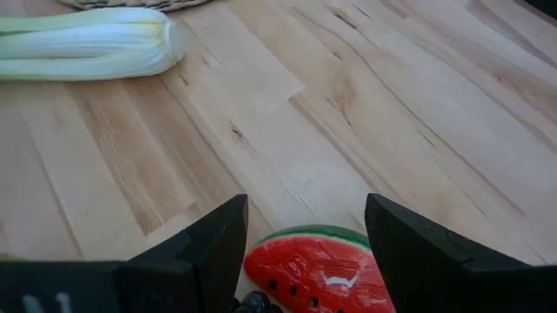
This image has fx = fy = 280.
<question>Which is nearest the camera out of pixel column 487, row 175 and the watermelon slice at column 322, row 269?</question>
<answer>the watermelon slice at column 322, row 269</answer>
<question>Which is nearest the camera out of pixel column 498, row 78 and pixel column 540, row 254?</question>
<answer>pixel column 540, row 254</answer>
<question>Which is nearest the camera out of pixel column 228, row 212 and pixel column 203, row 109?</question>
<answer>pixel column 228, row 212</answer>
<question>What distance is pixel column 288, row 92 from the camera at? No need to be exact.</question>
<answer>around 10 in</answer>
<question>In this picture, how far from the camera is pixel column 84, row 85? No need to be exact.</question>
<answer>around 11 in</answer>
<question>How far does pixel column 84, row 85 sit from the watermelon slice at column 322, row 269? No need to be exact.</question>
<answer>around 11 in</answer>
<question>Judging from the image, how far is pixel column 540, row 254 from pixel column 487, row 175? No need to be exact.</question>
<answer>around 2 in</answer>
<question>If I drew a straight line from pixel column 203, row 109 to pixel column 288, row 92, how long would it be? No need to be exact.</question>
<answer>around 3 in</answer>
